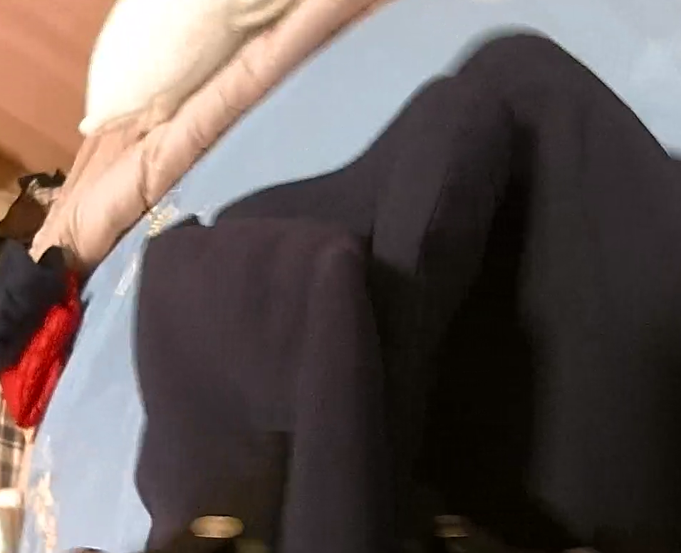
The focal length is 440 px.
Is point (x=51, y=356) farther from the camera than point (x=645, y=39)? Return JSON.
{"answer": true}

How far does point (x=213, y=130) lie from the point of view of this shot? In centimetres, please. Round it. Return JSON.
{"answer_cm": 49}

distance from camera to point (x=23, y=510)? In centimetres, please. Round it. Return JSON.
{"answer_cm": 47}

